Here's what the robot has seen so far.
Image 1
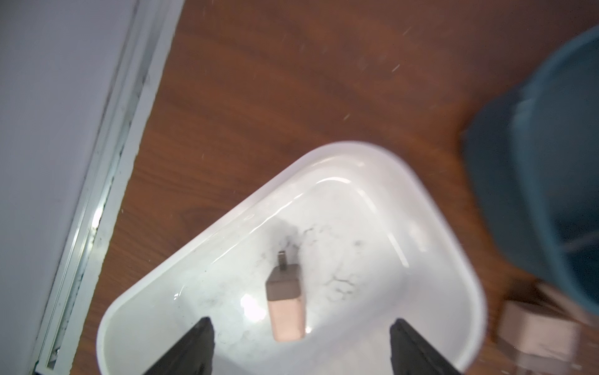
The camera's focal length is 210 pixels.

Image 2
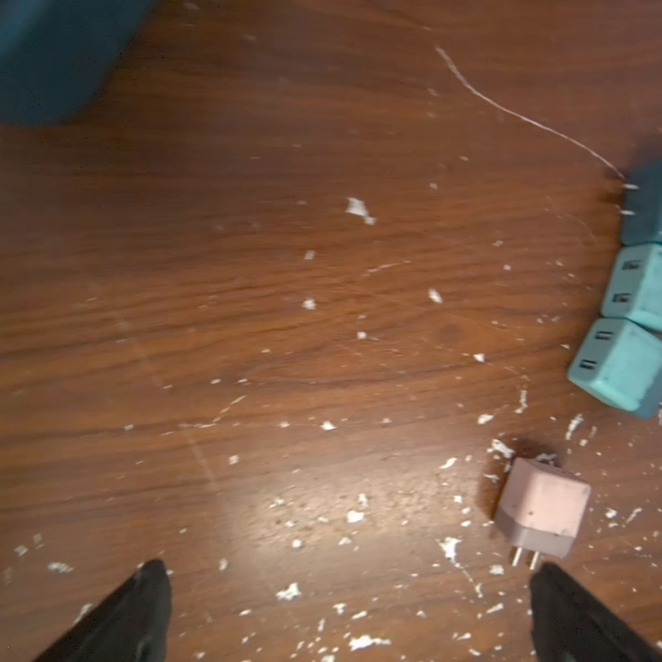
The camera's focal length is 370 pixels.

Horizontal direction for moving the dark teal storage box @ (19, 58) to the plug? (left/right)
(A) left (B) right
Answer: B
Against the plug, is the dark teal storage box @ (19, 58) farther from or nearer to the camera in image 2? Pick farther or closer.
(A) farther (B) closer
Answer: B
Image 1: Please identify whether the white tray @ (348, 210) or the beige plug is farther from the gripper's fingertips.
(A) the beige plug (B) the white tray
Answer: B
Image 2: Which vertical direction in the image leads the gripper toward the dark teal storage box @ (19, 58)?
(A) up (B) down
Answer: A
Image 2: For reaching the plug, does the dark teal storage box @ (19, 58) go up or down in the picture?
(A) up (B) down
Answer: B
